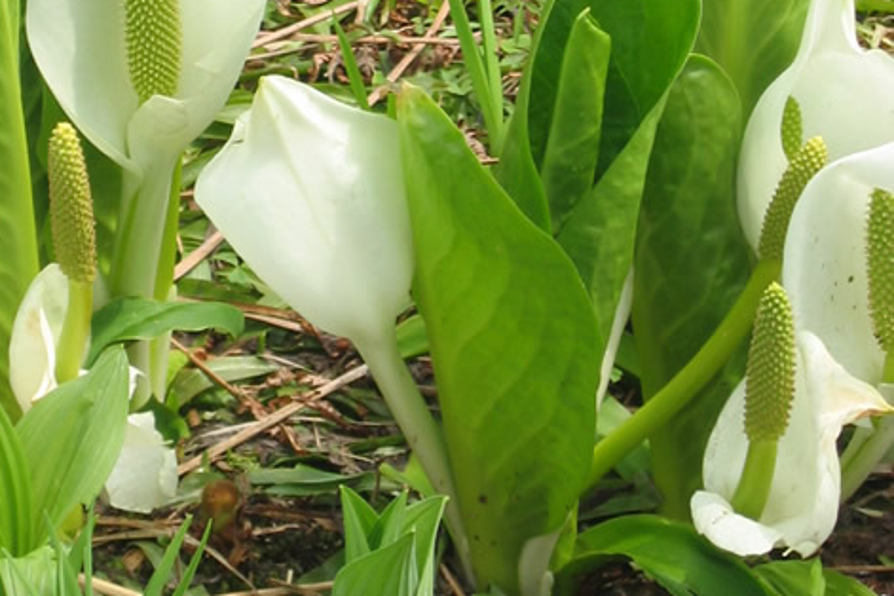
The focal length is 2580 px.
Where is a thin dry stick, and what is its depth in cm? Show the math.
Position in the image: (272, 420)
Edges: (177, 473), (369, 367)
Span in the image = √((369 - 177)² + (473 - 367)²) = 219 px
Physical span ≈ 8.3 cm
Depth = focal length · physical span / span in the image = 2580 · 8.3 / 219 = 97.8 cm
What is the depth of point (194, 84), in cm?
86.1
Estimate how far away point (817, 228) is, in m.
0.80
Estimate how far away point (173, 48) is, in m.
0.85
